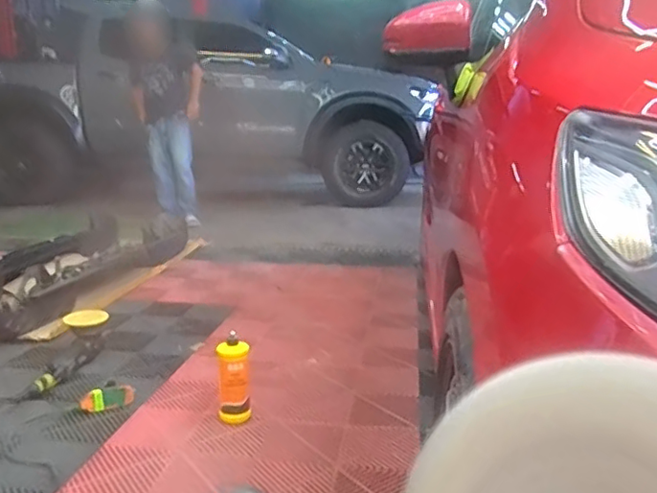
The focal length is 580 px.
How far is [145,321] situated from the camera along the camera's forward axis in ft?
7.702

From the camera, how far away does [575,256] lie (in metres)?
0.418

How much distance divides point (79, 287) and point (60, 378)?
841mm

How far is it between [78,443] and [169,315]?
98.8cm

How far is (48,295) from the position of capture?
2394 mm

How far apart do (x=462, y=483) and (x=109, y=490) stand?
1.165 metres

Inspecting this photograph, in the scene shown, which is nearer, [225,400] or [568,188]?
[568,188]

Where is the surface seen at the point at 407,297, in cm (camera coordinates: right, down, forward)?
(34.9, 22.6, 257.1)

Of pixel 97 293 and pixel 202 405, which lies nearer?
pixel 202 405

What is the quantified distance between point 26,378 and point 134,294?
0.928 meters

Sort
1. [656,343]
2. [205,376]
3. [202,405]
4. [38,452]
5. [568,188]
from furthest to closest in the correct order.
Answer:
[205,376], [202,405], [38,452], [568,188], [656,343]

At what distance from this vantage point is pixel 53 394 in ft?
5.599

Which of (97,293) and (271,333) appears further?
(97,293)

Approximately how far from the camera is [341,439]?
146.0cm

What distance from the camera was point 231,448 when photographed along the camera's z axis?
4.716ft

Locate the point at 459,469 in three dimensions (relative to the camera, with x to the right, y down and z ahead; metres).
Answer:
(0.077, 0.132, 0.345)

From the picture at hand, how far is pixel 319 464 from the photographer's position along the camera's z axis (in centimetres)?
135.9

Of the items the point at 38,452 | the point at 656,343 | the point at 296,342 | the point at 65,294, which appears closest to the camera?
the point at 656,343

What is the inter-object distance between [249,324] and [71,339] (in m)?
0.657

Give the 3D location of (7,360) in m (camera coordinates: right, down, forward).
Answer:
(-1.124, 0.397, 2.038)

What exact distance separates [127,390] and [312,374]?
561 mm

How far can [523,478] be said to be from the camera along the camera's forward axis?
0.319m

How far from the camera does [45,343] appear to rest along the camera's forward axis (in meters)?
2.164
